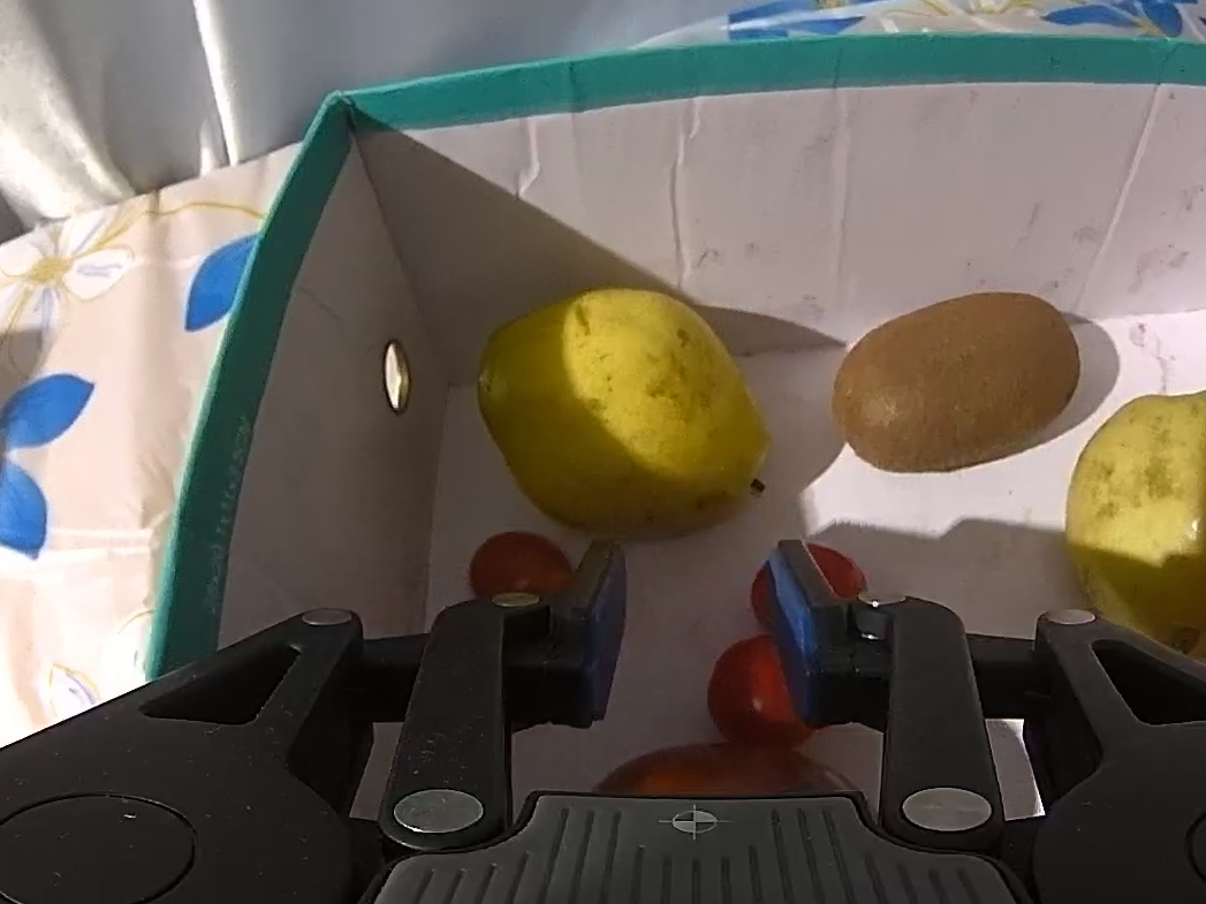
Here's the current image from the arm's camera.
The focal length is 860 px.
If the kiwi near <955, 382> had to go to where the teal-rimmed box near <229, 400> is, what would the move be in the camera's left/right, up/down and forward/back directions? Measure in cm.

Left by 14 centimeters / down by 0 centimeters / back by 8 centimeters

Is the width of the kiwi shorter than 11 centimeters? Return a boolean.

True

